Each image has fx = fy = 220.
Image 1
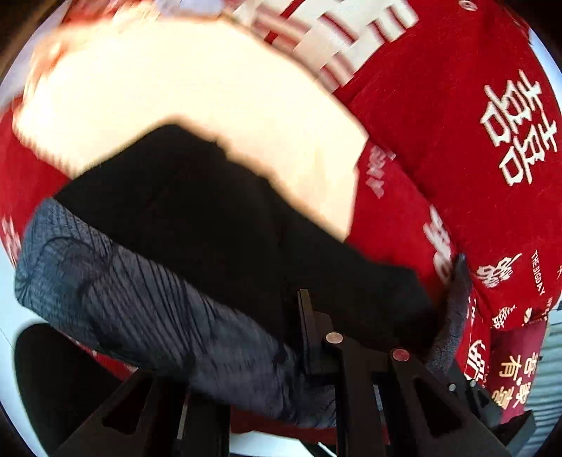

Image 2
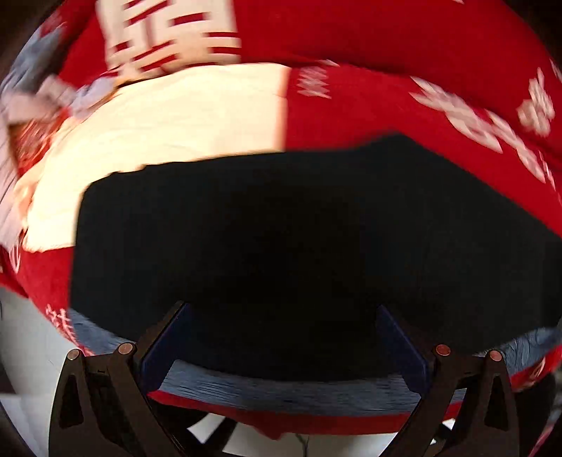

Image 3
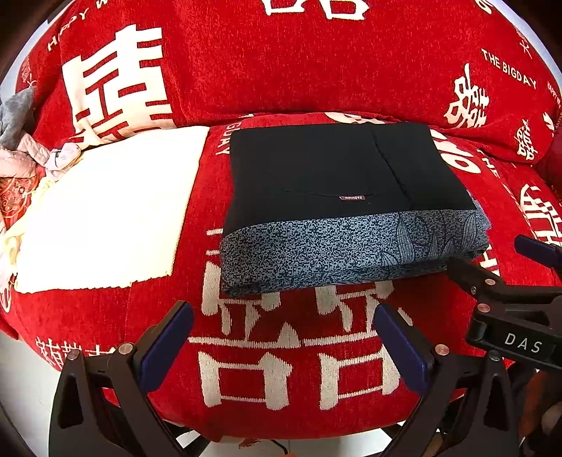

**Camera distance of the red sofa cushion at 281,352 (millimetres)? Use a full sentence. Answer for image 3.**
The camera depth at the red sofa cushion at 281,352 is 172 mm.

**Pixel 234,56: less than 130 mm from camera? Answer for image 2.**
no

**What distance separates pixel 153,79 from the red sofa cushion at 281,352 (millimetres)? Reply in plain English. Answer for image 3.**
Straight-line distance, pixel 153,79 to the red sofa cushion at 281,352: 524 mm.

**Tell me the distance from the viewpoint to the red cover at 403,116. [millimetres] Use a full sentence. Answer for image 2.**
The camera depth at the red cover at 403,116 is 226 mm.

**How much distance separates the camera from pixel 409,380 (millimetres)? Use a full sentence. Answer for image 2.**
Relative to the camera, pixel 409,380 sits at a depth of 66 mm.

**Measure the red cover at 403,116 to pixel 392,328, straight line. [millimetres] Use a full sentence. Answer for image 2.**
The 3D distance between the red cover at 403,116 and pixel 392,328 comes to 270 mm.

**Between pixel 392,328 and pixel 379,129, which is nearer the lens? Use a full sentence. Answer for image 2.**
Of pixel 392,328 and pixel 379,129, the one nearer the lens is pixel 392,328.

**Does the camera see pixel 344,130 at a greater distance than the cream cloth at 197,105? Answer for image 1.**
yes

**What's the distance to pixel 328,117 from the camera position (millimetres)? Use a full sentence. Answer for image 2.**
Along the camera's viewing axis, pixel 328,117 is 225 mm out.

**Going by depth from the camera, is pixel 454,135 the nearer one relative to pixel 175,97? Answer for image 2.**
yes

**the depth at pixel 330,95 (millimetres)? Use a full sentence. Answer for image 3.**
Pixel 330,95 is at a depth of 356 mm.

